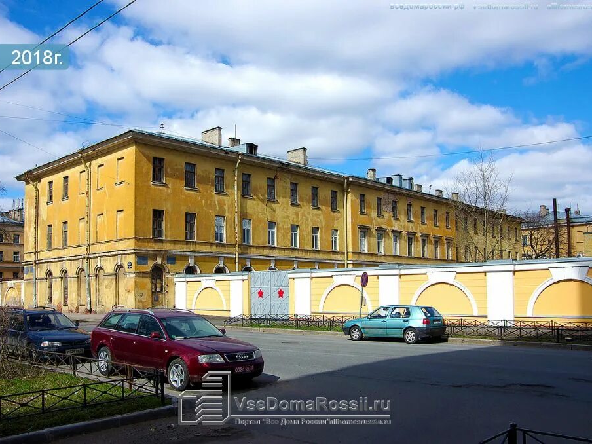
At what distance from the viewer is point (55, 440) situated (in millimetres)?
7732

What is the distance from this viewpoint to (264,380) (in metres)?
12.8

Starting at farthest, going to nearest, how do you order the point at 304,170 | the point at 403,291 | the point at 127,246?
the point at 304,170
the point at 127,246
the point at 403,291

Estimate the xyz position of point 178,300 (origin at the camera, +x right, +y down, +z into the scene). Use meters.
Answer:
(-8.17, 5.44, 41.25)

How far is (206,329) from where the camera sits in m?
12.9

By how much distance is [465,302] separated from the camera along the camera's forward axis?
2876 centimetres

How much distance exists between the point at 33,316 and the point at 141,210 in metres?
24.0

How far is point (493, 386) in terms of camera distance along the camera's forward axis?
12003 mm

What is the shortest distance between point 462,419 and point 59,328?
464 inches

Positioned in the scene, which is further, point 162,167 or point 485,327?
point 162,167

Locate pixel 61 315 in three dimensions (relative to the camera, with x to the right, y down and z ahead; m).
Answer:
(-6.89, 2.74, 17.37)

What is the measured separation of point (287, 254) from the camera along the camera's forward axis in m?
50.2

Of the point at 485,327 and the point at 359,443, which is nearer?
the point at 359,443

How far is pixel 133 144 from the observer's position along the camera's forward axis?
40040mm

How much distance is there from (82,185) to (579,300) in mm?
35339

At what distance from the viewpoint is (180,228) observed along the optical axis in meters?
42.2

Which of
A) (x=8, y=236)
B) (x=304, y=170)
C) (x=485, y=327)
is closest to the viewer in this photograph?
(x=485, y=327)

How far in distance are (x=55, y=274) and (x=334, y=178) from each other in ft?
83.3

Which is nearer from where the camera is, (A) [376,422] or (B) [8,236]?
(A) [376,422]

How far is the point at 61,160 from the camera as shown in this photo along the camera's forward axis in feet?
154

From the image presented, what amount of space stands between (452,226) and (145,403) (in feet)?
216

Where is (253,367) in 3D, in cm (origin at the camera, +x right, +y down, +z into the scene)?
(-84, 283, 1163)

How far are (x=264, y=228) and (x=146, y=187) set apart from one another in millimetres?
11445
